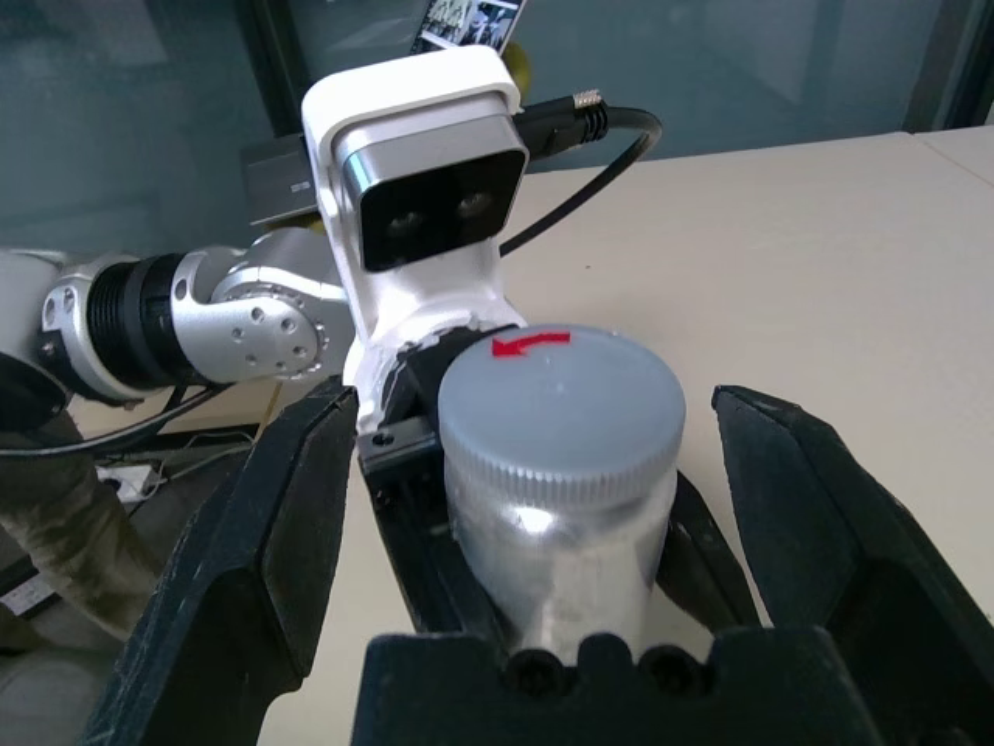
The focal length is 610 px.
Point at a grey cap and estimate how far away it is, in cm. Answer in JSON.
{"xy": [561, 418], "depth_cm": 12.4}
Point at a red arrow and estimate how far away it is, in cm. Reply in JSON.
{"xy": [505, 350], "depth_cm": 14.5}
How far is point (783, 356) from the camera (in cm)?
39.5
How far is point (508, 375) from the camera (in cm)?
13.7
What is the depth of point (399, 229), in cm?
16.1
